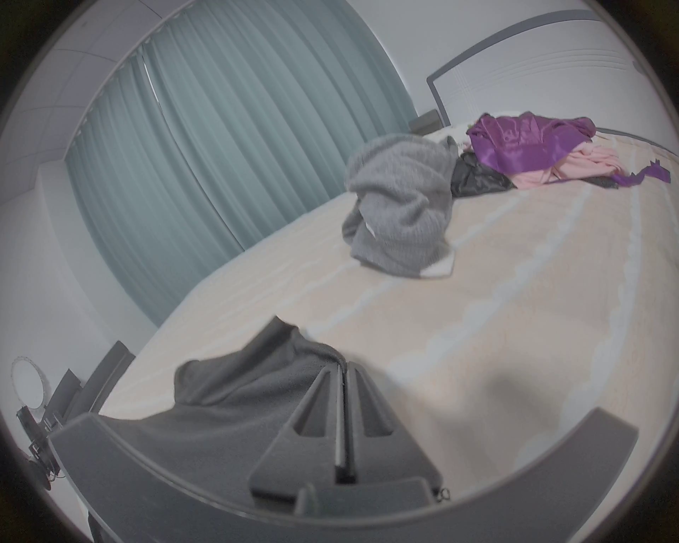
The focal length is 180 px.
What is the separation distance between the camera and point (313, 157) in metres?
1.13

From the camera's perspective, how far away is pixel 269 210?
1.23m

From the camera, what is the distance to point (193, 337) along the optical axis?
0.985ft

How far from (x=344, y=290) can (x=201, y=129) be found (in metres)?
1.59

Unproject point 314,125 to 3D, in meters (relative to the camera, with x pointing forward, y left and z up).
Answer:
(1.030, 0.162, 0.988)

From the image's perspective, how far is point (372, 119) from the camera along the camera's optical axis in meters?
1.09

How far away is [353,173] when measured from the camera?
23.0 cm

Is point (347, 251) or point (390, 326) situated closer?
point (390, 326)

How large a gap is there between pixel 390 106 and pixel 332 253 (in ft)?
4.93

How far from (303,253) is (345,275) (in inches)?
7.04

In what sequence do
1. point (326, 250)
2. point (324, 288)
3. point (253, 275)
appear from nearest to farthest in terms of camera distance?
point (324, 288) → point (326, 250) → point (253, 275)

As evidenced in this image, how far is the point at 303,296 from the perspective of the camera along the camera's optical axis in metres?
0.22

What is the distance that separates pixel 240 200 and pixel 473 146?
1.36 m

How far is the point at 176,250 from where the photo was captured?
1.23 metres

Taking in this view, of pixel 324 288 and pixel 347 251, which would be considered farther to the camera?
pixel 347 251

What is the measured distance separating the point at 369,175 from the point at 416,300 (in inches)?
5.56

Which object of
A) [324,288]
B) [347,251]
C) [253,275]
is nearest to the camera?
[324,288]

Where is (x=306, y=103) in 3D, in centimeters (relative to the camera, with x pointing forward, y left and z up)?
(95.1, 22.1, 113.1)

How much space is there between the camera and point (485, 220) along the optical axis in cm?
16.6

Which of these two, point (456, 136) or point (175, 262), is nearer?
point (456, 136)

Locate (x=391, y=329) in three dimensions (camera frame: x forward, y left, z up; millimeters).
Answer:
(123, -37, -41)

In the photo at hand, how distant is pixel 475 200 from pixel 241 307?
407 mm

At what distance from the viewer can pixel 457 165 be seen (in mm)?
235
